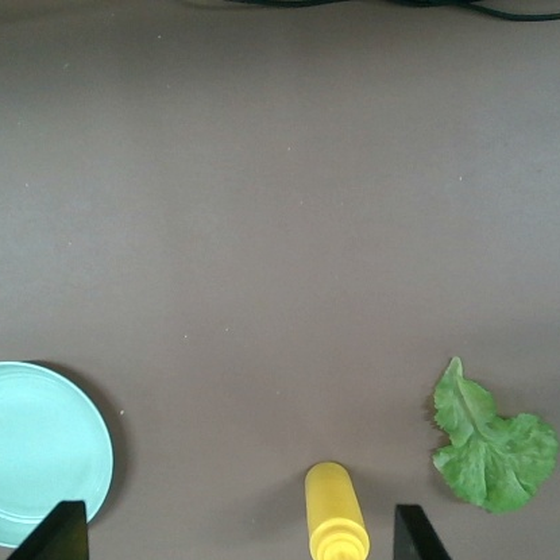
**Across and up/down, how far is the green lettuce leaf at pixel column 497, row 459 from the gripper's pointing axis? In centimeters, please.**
24 centimetres right, 12 centimetres down.

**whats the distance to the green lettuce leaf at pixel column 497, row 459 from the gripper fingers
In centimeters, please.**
Approximately 44 centimetres.

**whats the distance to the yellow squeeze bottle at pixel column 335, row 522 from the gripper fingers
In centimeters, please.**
Approximately 28 centimetres.

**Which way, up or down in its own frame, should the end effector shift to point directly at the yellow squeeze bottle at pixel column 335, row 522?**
Down.

